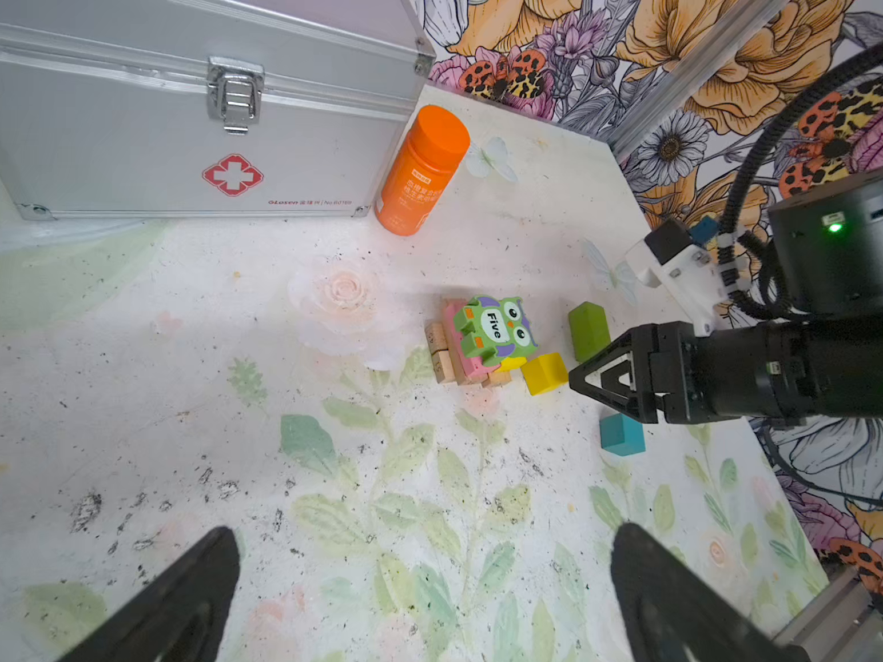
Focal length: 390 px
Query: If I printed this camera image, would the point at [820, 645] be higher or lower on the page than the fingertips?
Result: lower
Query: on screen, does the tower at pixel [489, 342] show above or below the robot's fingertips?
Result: above
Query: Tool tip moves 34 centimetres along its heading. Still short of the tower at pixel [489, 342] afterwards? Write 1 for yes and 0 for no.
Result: 0
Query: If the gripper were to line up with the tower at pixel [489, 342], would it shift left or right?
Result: right
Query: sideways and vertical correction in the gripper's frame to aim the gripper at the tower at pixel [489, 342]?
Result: 5.2 centimetres right, 6.0 centimetres down
